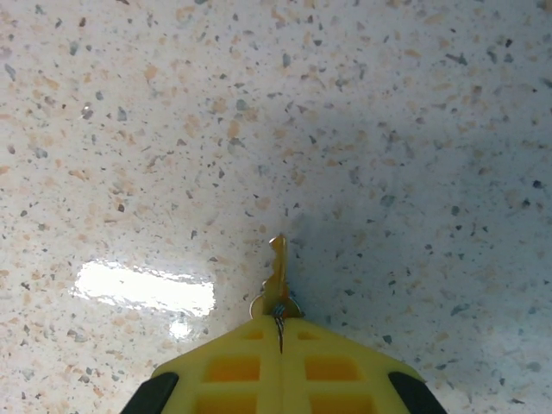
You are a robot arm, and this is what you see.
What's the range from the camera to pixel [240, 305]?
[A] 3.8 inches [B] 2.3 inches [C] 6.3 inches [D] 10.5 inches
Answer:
A
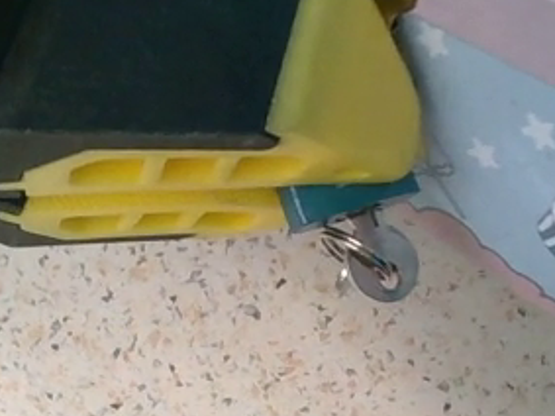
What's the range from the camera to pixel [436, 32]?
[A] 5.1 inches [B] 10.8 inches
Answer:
A
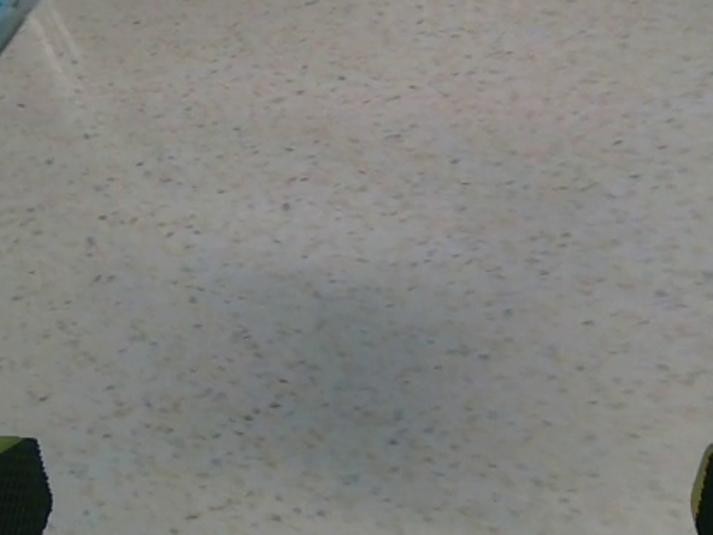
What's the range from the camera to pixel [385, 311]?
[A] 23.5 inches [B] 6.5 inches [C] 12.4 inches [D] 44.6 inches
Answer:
C
